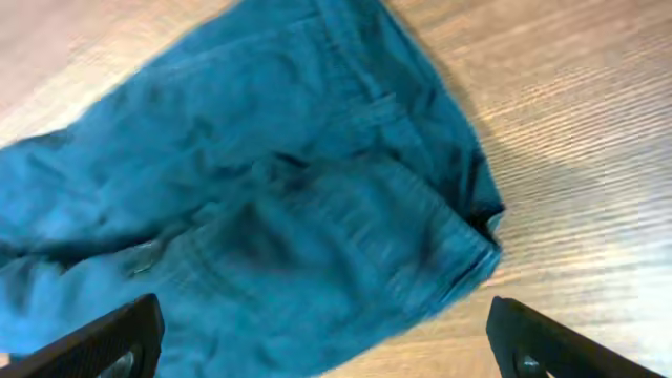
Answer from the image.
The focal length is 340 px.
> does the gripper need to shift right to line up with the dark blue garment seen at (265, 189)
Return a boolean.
false
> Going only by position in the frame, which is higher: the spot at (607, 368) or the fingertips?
In the frame, the fingertips appear higher than the spot at (607, 368).
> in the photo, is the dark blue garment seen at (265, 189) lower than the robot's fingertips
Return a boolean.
False.
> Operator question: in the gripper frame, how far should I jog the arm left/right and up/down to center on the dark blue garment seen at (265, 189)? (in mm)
It's 45 millimetres to the left and 22 millimetres down.
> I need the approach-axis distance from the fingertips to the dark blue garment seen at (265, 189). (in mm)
129 millimetres in the pointing direction.
